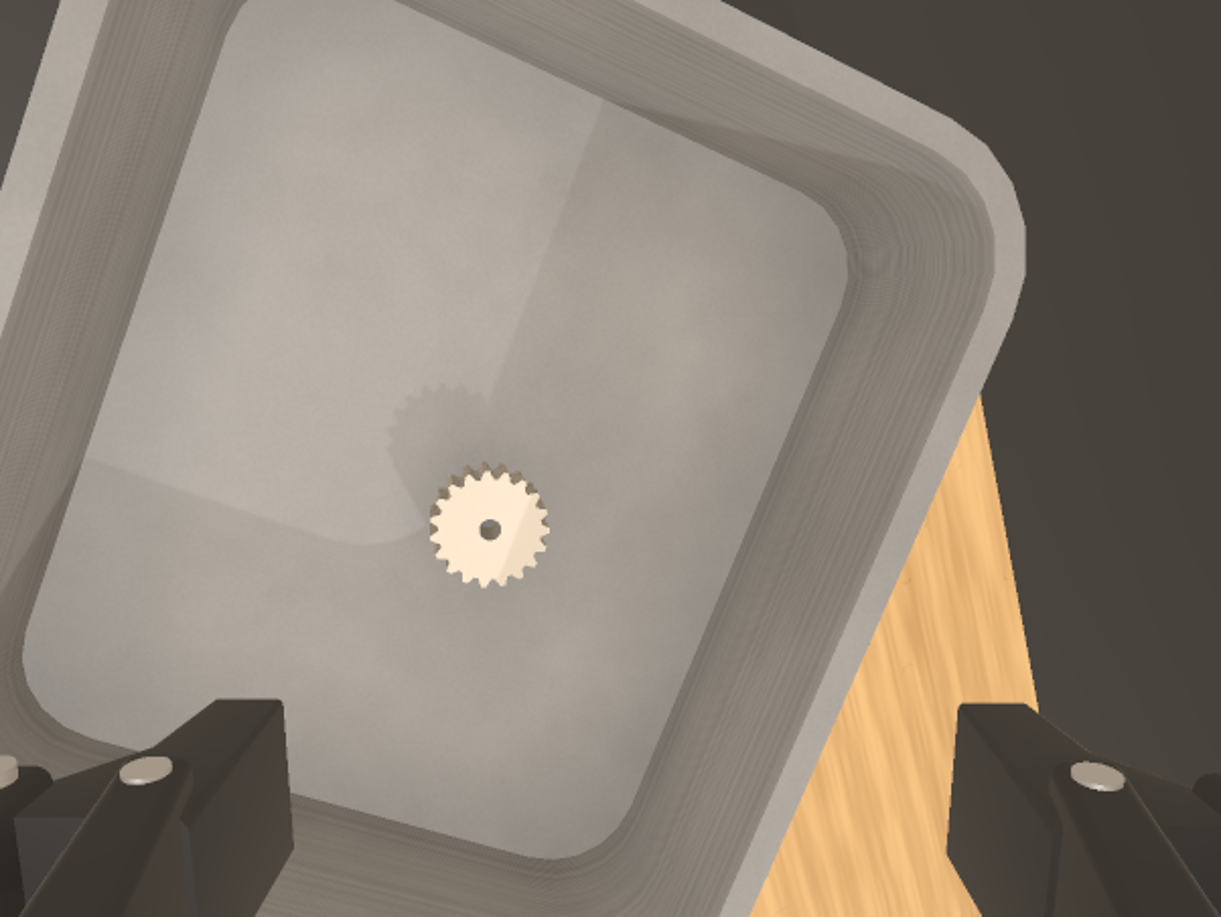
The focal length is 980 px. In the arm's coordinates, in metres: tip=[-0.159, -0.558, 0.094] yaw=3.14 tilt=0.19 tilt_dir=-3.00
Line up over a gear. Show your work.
Gear: at (493, 540)
Going straight down, the gripper lands at: (523, 533)
Gap right in the image ≈ -0.008 m
Gap up in the image ≈ -0.002 m
Image right, in the arm's axes = (cos(yaw), sin(yaw)) = (cos(3.14), sin(3.14)) = (-1.000, 0.002)
Image up, in the arm's axes = (-sin(yaw), cos(yaw)) = (-0.002, -1.000)
Move = gap right · image right + gap up · image up = -0.008 · (-1.000, 0.002) + (-0.002) · (-0.002, -1.000) = (0.008, 0.002) m
Goal = tip + move = (-0.159, -0.558) + (0.008, 0.002) = (-0.151, -0.556) m
Distance to move = √(0.008² + 0.002²) = 0.008 m
Lined up before the move (within 0.02 m)? 0.008 < 0.02, so yes
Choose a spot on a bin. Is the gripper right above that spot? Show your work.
Bin: at (416, 319)
Going straight down, the gripper lands at: (523, 533)
Gap right in the image ≈ -0.025 m
Gap up in the image ≈ 0.052 m
Image right, in the arm's axes = (cos(yaw), sin(yaw)) = (cos(3.14), sin(3.14)) = (-1.000, 0.002)
Image up, in the arm's axes = (-sin(yaw), cos(yaw)) = (-0.002, -1.000)
Move = gap right · image right + gap up · image up = -0.025 · (-1.000, 0.002) + 0.052 · (-0.002, -1.000) = (0.025, -0.052) m
Goal = tip + move = (-0.159, -0.558) + (0.025, -0.052) = (-0.134, -0.610) m
Distance to move = √(0.025² + (-0.052)²) = 0.058 m
Lined up (within 0.02 m)? 0.058 ≥ 0.02, so no
